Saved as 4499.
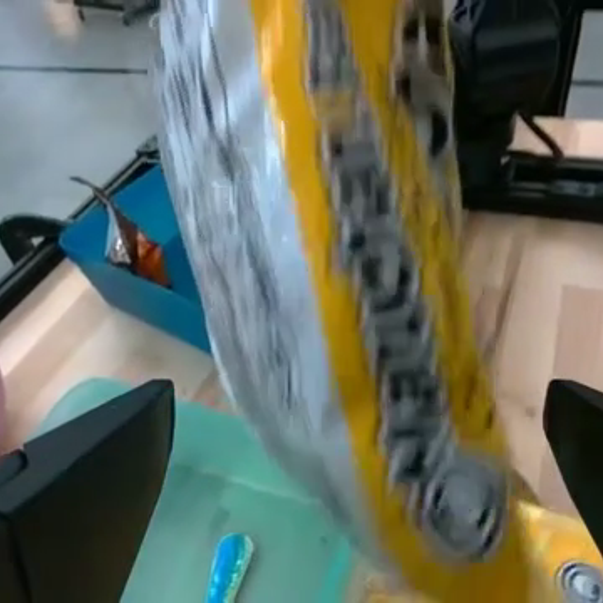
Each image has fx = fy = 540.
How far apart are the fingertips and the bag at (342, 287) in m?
0.05

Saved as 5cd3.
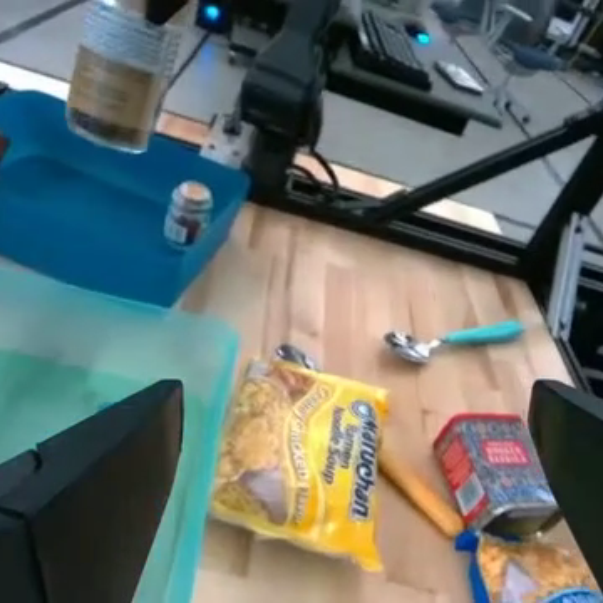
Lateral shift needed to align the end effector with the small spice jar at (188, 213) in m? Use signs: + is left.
0.13

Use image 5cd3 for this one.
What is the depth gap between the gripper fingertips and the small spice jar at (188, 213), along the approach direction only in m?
0.41

